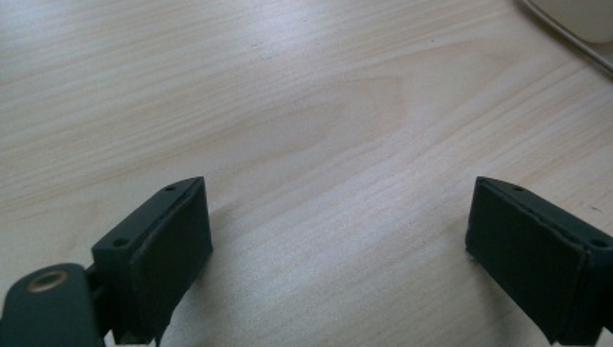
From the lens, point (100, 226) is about 132 mm away.
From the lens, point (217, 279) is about 123 mm away.
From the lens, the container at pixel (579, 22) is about 178 mm away.
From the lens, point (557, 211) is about 75 mm away.
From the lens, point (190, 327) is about 106 mm away.
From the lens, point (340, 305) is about 119 mm away.
